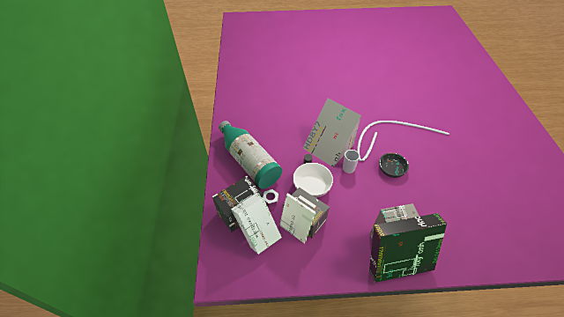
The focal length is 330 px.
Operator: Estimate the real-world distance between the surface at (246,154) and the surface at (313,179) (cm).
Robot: 16.4
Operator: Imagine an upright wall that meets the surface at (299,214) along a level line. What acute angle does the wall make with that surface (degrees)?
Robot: 14
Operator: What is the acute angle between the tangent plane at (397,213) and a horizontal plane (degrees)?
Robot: 0
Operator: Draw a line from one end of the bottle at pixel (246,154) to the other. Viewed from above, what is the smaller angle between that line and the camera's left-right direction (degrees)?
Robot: 53
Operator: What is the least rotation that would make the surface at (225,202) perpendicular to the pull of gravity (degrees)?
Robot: 1
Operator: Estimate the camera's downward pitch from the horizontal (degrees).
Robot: 52
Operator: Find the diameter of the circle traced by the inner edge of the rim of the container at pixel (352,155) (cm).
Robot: 3.1
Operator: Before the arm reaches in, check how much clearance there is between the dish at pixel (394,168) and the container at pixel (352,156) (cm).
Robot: 5.3
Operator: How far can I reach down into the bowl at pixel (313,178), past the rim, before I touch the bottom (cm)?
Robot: 2.5
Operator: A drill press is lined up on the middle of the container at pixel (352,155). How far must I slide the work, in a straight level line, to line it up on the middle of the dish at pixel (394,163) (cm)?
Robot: 10.3
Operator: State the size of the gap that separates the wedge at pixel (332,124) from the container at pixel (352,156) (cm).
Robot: 1.4
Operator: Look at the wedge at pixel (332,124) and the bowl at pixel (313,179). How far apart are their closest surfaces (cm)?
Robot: 3.9
